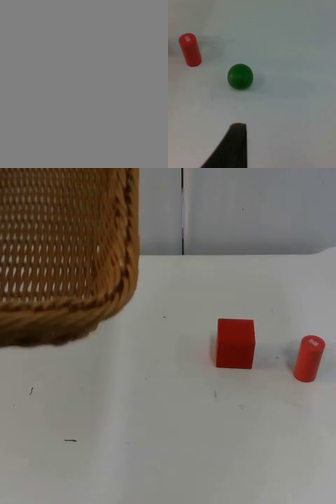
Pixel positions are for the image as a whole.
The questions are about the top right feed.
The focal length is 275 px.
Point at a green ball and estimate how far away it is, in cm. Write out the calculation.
Position in the image: (240, 76)
Opposite edges: (227, 76), (253, 76)
Span in pixels = 253 − 227 = 26 px
True span ≈ 4.3 cm
Distance = focal length × true span ÷ span in pixels = 275 × 4.3 ÷ 26 = 45.5 cm
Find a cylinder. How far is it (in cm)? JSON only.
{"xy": [189, 49], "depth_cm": 47.1}
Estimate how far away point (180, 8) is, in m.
0.616
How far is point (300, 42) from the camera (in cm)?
54.6
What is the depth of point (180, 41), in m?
0.465
